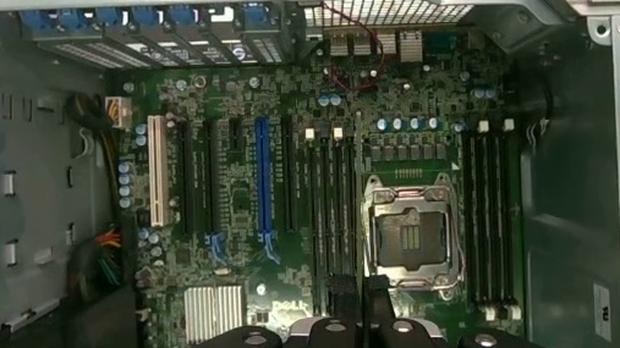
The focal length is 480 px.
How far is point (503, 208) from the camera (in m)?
0.388
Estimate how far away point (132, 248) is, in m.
0.373
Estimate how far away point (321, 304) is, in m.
0.384
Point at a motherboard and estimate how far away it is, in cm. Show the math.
Position in the image: (273, 181)
Endpoints: (123, 211), (518, 180)
Size in the image = sqrt((518 - 123)^2 + (211 - 180)^2) = 396 px
Actual size ≈ 31.9 cm
Distance = focal length * actual size / size in the image = 480 * 31.9 / 396 = 38.7 cm
